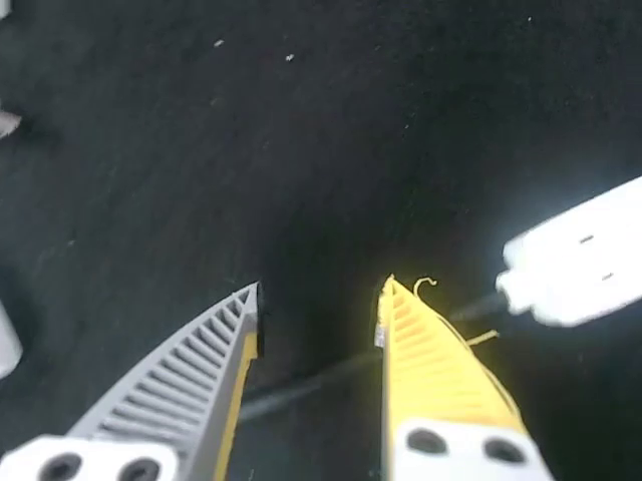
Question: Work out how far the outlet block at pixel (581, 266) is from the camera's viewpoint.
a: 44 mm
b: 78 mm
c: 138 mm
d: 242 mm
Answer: c

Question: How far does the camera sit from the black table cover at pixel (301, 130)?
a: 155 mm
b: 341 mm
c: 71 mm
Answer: a

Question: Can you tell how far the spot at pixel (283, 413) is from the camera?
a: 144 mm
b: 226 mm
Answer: a

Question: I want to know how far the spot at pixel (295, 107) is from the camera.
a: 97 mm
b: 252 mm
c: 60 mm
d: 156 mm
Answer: d

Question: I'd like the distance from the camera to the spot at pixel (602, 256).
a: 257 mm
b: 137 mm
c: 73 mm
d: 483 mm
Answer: b

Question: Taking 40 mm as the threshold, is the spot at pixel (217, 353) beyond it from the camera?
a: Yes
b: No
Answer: a

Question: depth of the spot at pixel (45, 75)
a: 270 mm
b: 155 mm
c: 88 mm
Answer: b

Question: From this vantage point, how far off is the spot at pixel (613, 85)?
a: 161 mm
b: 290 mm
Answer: a

